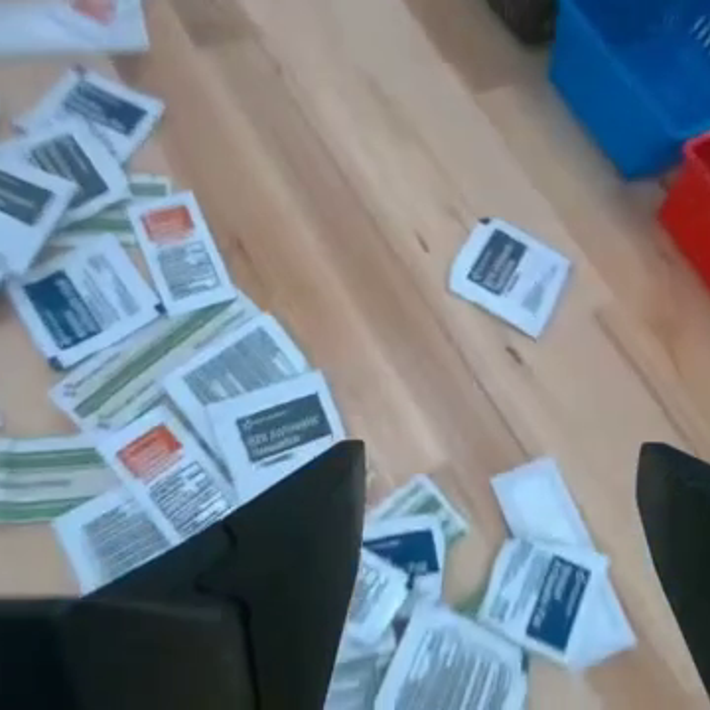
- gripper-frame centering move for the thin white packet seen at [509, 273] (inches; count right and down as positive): +1.0, +0.8
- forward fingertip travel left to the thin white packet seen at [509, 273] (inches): 9.3
